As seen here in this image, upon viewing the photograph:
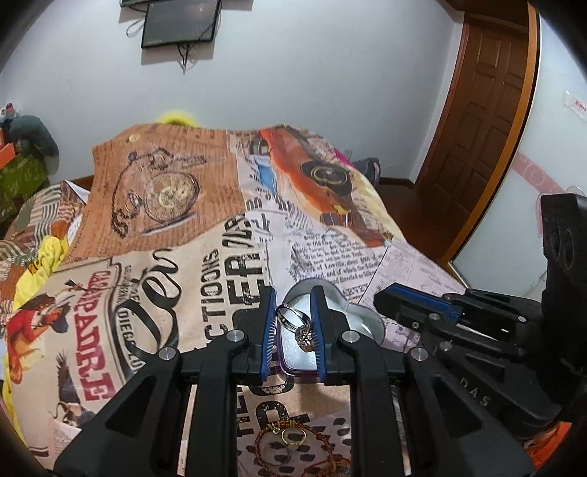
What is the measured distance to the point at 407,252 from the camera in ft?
1.03

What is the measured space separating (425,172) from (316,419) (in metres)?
2.19

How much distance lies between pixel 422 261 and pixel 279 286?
0.722 ft

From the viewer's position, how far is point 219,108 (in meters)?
1.09

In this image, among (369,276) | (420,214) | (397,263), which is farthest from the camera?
(420,214)

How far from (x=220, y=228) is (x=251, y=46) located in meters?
1.16

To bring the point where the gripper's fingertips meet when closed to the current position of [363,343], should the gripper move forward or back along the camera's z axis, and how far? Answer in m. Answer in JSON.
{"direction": "back", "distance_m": 0.059}

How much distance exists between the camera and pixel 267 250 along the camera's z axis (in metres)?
0.26

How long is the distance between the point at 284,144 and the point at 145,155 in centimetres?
41.3

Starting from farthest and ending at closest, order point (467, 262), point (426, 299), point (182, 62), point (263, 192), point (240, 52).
point (467, 262), point (240, 52), point (182, 62), point (263, 192), point (426, 299)

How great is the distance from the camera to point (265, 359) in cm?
6.9

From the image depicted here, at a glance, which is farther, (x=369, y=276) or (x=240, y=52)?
(x=240, y=52)

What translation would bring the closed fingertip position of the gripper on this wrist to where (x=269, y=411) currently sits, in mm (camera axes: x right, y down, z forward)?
(-19, 102, 7)

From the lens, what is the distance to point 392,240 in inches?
13.59

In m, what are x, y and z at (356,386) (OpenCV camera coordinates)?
(0.019, 0.045, 0.055)

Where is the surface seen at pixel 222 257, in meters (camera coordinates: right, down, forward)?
(-0.081, 0.024, 0.244)

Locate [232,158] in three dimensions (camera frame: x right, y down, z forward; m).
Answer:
(-0.150, -0.187, 0.508)

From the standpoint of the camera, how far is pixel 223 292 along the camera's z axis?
213mm

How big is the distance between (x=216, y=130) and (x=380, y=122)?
134.6 centimetres

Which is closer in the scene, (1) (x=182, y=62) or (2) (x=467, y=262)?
(1) (x=182, y=62)

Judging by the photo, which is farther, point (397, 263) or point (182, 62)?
point (182, 62)

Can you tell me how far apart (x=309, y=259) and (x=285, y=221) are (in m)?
0.13

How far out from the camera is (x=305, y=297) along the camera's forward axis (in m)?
0.21

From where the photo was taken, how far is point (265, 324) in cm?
8.5

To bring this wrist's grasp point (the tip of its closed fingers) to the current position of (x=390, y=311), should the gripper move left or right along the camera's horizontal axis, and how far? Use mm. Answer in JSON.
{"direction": "right", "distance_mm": 63}

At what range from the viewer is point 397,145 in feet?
5.56

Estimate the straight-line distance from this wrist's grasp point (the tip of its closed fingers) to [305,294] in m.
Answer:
0.09
